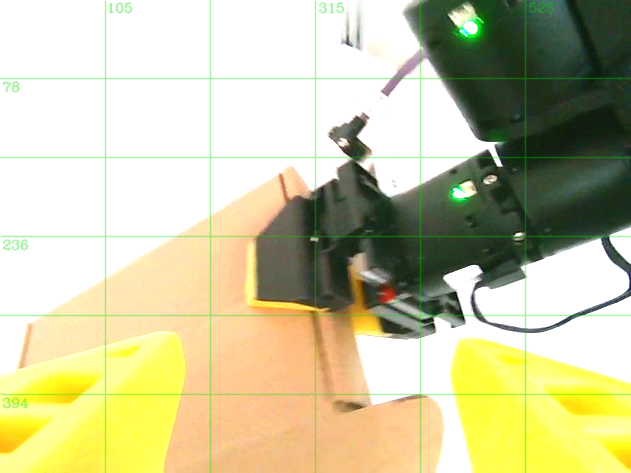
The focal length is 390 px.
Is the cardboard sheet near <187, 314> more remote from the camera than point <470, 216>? yes
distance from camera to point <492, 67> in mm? 126 millimeters
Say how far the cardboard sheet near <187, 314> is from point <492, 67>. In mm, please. 216 millimeters
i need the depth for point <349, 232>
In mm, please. 172 millimeters
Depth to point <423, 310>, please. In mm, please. 195 millimeters
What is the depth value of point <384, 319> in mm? 223 millimeters
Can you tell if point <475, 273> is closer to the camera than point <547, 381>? no
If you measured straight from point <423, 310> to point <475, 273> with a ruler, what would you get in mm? 37 millimeters
